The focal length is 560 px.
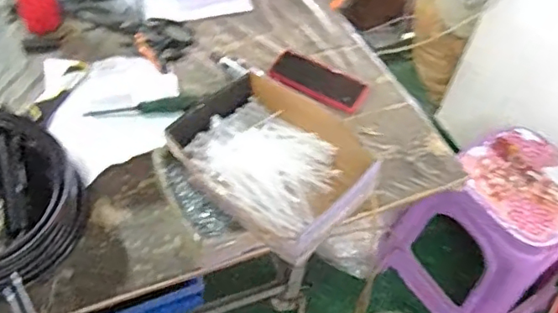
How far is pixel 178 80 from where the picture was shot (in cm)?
93.4

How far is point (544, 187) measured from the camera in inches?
51.75

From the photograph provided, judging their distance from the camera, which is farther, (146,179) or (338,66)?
(338,66)

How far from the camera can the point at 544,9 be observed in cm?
136.9

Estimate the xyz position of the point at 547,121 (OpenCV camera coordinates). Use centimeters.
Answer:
(68.3, -9.0, 145.6)

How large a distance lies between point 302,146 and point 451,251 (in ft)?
3.148

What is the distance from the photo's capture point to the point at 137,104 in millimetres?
892

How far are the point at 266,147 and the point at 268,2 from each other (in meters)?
0.452

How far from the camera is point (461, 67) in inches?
66.52

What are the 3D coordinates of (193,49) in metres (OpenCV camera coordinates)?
(-0.154, -0.193, 0.995)

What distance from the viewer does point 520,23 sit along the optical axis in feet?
4.743

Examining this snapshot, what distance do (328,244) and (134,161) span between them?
3.055ft

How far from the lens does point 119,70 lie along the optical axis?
0.943 m

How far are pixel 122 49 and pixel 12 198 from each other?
1.273ft

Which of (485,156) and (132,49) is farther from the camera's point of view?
(485,156)

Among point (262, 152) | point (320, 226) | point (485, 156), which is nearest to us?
point (320, 226)

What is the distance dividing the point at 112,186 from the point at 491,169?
0.897 meters

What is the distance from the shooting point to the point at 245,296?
1466 millimetres

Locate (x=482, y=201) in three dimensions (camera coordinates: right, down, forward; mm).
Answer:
(455, 101, 1273)

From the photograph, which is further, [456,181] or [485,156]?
[485,156]

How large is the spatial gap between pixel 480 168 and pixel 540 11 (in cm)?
41.8

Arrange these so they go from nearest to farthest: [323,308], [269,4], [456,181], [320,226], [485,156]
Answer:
[320,226], [456,181], [269,4], [485,156], [323,308]

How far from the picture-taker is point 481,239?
1297 mm
